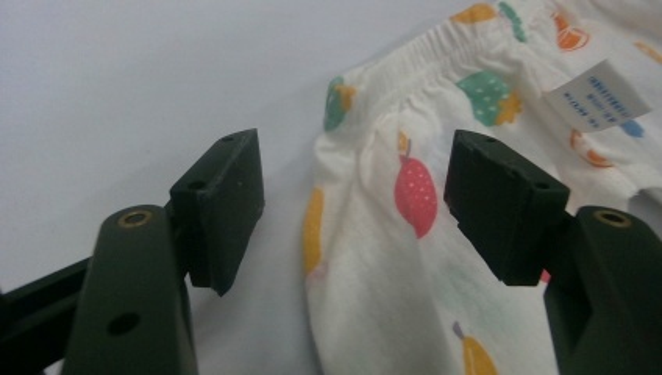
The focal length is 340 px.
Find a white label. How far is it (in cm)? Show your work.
Pixel: (597, 102)
Endpoints: (566, 119), (628, 84)
Apparent size = sqrt((628 - 566)^2 + (119 - 84)^2) = 71 px
True size: about 2.4 cm
Distance from the camera = focal length * true size / apparent size = 340 * 2.4 / 71 = 11.5 cm
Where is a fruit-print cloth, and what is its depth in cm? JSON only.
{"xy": [417, 314], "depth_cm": 10.5}
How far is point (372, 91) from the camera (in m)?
0.130
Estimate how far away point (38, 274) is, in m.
0.097
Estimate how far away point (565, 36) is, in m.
0.171
